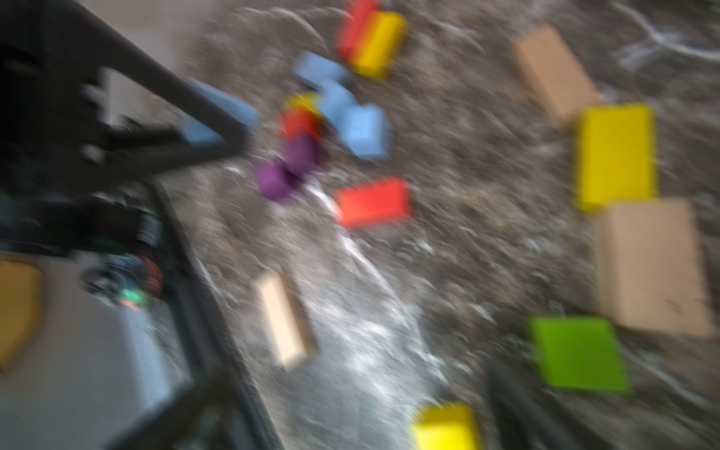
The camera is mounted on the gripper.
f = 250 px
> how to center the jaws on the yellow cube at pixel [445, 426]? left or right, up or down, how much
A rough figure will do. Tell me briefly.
0.05 m right and 0.07 m down to line up with the yellow cube at pixel [445, 426].
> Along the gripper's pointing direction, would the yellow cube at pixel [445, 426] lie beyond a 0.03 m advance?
No
